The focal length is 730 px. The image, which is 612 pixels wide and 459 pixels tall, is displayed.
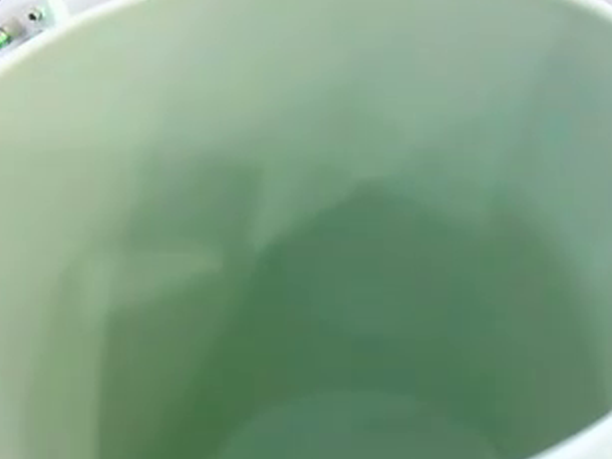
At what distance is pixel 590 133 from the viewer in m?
0.094

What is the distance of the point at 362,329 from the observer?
140 mm

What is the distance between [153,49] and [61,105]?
0.017 meters

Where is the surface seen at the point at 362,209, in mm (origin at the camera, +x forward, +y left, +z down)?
(126, -10, -4)

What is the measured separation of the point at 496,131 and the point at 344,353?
58mm

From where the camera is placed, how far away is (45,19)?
768 millimetres

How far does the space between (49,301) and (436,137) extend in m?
0.065

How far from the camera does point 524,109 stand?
0.103 metres

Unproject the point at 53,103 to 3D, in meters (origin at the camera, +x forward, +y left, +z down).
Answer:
(0.099, 0.036, -0.018)

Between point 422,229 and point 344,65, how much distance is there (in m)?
0.032

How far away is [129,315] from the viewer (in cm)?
11.9

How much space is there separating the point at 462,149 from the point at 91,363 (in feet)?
0.224

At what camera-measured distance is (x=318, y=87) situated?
0.380 feet

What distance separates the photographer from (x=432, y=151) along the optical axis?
0.382 feet

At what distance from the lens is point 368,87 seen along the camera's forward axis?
0.115 metres

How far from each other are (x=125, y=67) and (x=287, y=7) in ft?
0.086

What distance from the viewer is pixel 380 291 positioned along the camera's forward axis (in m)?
0.135

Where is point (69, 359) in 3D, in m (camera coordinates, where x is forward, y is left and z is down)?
(0.107, 0.037, 0.019)
